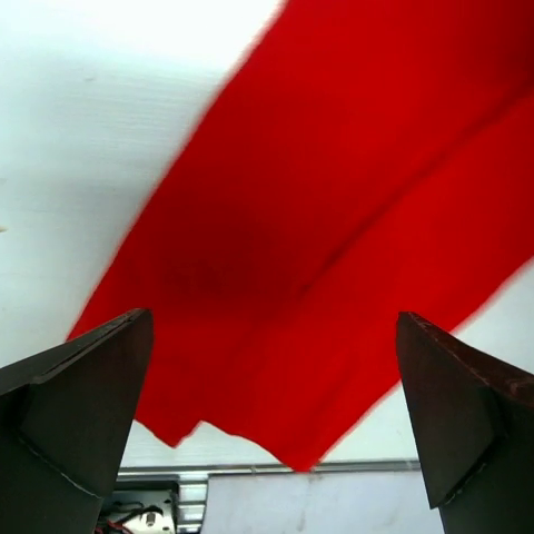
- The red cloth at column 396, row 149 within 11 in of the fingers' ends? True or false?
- True.
